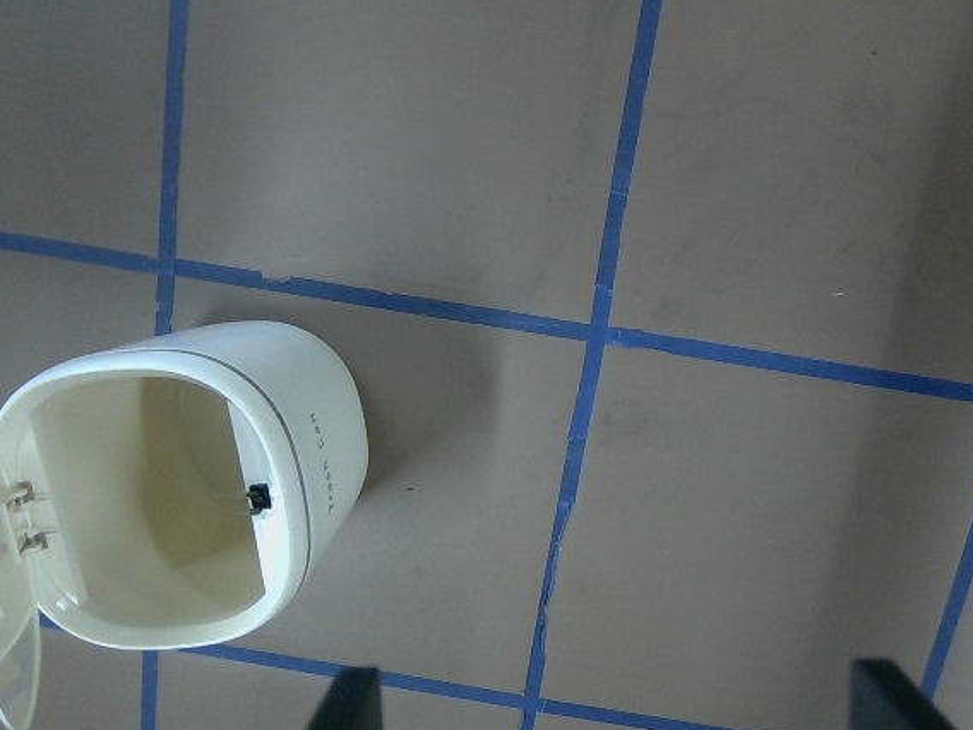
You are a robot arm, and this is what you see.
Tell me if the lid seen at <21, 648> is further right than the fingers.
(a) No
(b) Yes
(a)
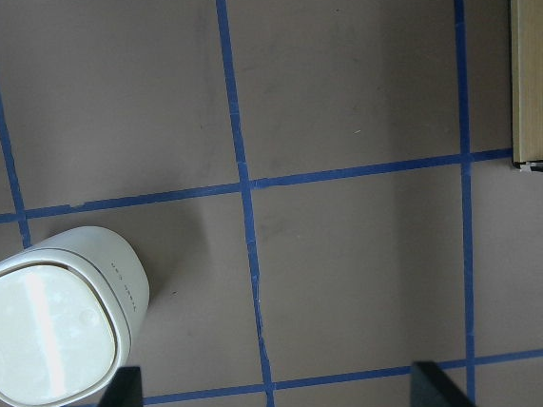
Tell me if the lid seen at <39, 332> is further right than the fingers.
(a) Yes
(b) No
(b)
